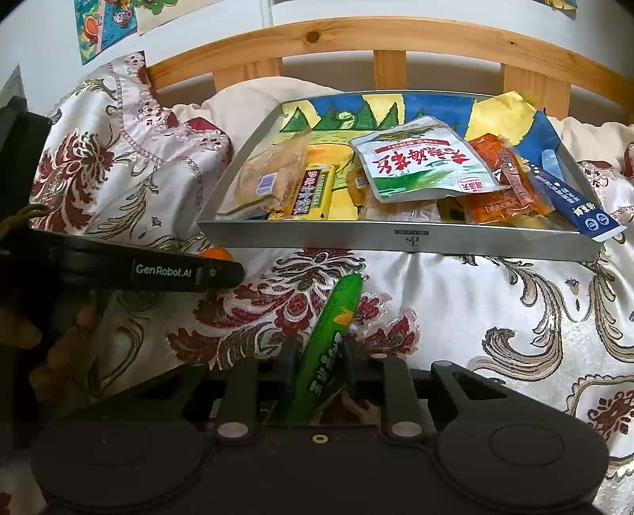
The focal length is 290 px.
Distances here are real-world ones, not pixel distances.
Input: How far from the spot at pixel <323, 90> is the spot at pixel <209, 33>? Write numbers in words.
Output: Twenty-seven centimetres
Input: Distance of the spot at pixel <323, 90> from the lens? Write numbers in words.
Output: Thirty-seven centimetres
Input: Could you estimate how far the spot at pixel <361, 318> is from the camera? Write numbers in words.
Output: Eighteen centimetres
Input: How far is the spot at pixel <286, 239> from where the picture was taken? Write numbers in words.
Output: Twenty-three centimetres
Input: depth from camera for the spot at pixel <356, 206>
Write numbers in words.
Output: Twenty-five centimetres
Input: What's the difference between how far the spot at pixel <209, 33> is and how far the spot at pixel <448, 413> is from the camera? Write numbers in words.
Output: Thirty-one centimetres
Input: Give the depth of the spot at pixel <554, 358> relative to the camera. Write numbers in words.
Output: Thirteen centimetres
